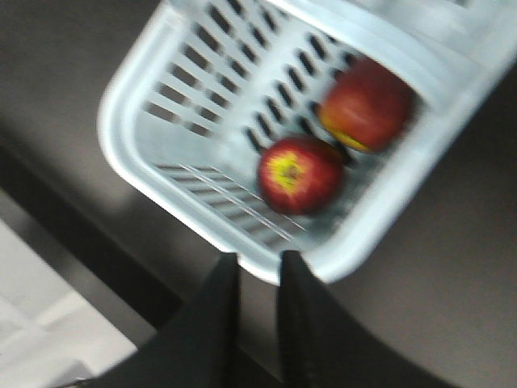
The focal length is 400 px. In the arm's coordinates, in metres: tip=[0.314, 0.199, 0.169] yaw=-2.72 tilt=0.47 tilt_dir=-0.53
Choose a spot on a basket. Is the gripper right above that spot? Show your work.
Basket: pixel (220, 77)
Spot straight below the gripper: (257, 284)
Error right in the picture ≈ -0.092 m
Error up in the picture ≈ 0.123 m
Picture right, in the arm's axes = (cos(yaw), sin(yaw)) = (cos(-2.72), sin(-2.72)) = (-0.912, -0.409)
Picture up, in the arm's axes = (-sin(yaw), cos(yaw)) = (0.409, -0.912)
Move = error right * picture right + error up * picture up = -0.092 * (-0.912, -0.409) + 0.123 * (0.409, -0.912) = (0.134, -0.075) m
Goal = tip + move = (0.314, 0.199) + (0.134, -0.075) = (0.448, 0.124) m
Distance to move = sqrt(0.134^2 + (-0.075)^2) = 0.154 m
Lined up (within 0.02 m)? 0.154 >= 0.02, so no
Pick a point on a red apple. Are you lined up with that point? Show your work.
Red apple: pixel (300, 170)
Spot straight below the gripper: (257, 284)
Error right in the picture ≈ -0.019 m (as if seen from straight overhead; perspective puts the point's pixel right of the landing spot)
Error up in the picture ≈ 0.044 m
Picture right, in the arm's axes = (cos(yaw), sin(yaw)) = (cos(-2.72), sin(-2.72)) = (-0.912, -0.409)
Picture up, in the arm's axes = (-sin(yaw), cos(yaw)) = (0.409, -0.912)
Move = error right * picture right + error up * picture up = -0.019 * (-0.912, -0.409) + 0.044 * (0.409, -0.912) = (0.035, -0.032) m
Goal = tip + move = (0.314, 0.199) + (0.035, -0.032) = (0.349, 0.167) m
Distance to move = sqrt(0.035^2 + (-0.032)^2) = 0.047 m
Lined up (within 0.02 m)? 0.047 >= 0.02, so no
